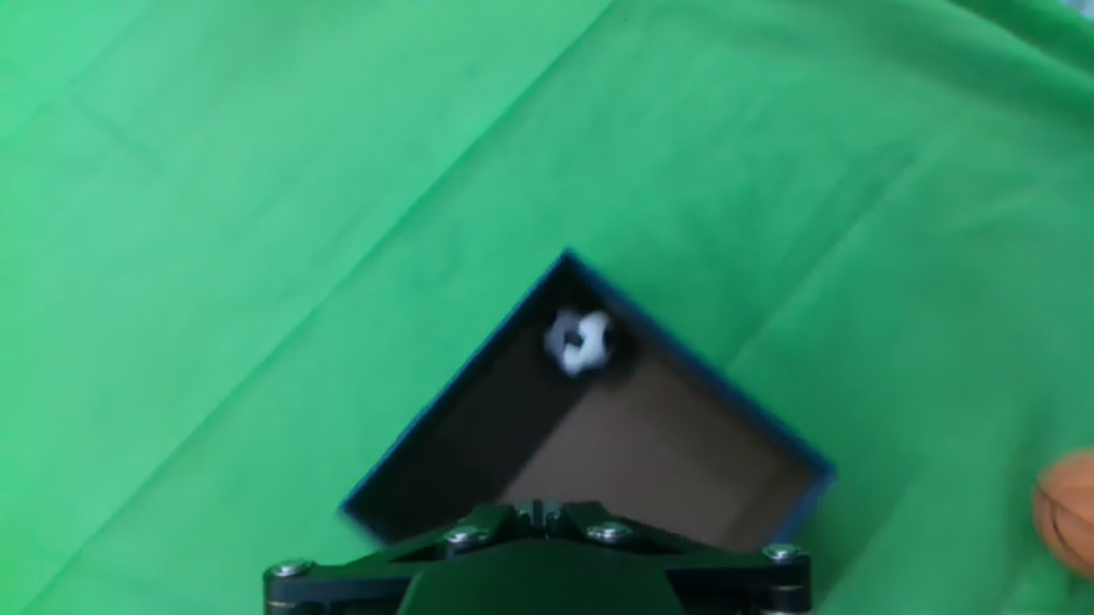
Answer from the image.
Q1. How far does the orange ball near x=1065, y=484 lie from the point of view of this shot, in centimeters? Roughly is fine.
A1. 35 centimeters

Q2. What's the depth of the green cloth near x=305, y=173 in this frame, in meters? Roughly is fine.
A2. 0.41 meters

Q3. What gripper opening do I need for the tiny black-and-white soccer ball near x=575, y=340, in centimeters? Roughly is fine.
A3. 3 centimeters

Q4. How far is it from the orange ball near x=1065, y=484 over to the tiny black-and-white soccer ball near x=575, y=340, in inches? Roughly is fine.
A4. 9 inches

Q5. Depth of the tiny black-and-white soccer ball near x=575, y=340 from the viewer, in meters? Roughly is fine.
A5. 0.36 meters

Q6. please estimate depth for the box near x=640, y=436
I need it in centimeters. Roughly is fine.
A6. 39 centimeters

